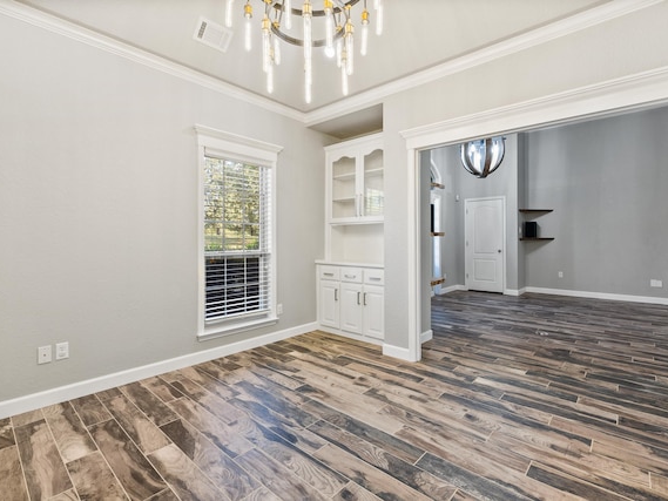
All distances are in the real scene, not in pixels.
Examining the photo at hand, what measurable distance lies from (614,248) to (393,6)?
6.59 m

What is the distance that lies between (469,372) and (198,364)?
2630mm

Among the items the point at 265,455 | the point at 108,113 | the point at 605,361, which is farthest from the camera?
the point at 605,361

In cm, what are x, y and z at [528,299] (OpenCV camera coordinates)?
(395, 100, 667)

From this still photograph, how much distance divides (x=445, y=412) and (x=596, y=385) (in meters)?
1.50

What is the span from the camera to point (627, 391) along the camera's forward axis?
2.68 meters

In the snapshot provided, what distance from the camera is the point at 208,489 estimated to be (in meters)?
1.68

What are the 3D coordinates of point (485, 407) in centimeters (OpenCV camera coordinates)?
(113, 117, 246)

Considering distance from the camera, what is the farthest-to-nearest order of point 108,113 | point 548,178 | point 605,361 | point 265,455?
point 548,178 → point 605,361 → point 108,113 → point 265,455

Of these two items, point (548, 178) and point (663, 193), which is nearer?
point (663, 193)

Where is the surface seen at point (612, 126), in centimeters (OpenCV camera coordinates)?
(549, -245, 646)

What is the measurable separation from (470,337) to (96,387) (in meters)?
3.93

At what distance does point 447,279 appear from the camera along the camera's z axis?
7.72 m

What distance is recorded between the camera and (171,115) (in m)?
3.19

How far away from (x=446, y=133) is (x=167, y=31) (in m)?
2.60

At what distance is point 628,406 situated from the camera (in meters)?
2.44

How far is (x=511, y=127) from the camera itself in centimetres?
272

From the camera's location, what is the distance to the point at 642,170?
6205mm

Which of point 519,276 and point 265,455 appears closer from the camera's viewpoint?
point 265,455

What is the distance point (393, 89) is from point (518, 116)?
1308 mm

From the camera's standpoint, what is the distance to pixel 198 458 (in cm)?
193

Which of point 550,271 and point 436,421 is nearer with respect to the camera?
point 436,421

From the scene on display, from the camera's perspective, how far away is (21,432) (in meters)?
2.23
